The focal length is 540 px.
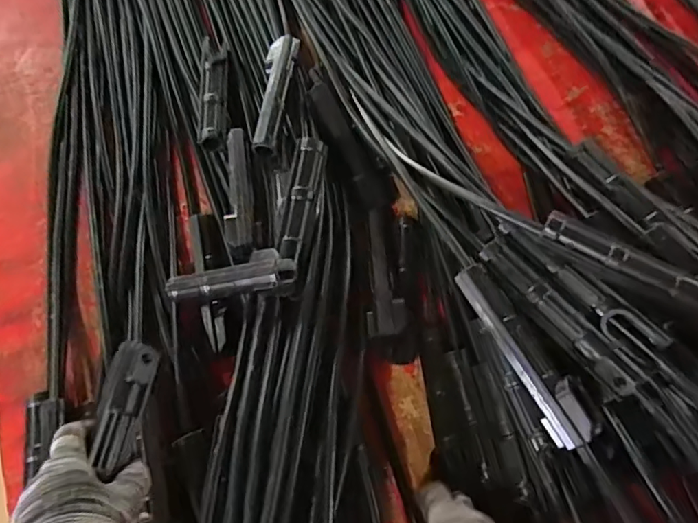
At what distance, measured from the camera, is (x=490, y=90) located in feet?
2.045

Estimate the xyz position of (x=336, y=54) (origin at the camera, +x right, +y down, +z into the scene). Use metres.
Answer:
(-0.015, -0.244, 0.632)

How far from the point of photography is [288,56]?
1.967 ft

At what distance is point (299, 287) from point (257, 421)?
123 mm

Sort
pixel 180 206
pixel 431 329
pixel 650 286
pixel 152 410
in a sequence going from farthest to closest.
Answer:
pixel 180 206 → pixel 431 329 → pixel 152 410 → pixel 650 286

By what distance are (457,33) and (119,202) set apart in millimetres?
448

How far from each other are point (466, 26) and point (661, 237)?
360mm

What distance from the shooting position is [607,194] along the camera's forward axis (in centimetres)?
50.5

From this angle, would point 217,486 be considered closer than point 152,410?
Yes

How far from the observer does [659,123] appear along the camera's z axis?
1.980ft

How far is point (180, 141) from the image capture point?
2.063 ft

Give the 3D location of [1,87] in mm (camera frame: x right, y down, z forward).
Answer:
(-430, -216, 658)

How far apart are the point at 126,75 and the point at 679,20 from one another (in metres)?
0.690

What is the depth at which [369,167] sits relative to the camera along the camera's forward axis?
58.0 cm

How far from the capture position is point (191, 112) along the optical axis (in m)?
0.634

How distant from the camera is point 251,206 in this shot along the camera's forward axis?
53.9cm

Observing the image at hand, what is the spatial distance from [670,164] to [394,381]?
39.3 centimetres

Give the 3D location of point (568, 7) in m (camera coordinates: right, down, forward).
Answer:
(0.275, -0.320, 0.677)

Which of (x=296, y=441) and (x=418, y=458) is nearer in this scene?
(x=296, y=441)

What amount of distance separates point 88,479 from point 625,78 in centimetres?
65.6

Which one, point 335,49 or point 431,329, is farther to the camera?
point 335,49

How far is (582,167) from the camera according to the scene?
527 millimetres

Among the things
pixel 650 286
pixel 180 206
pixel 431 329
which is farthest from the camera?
pixel 180 206
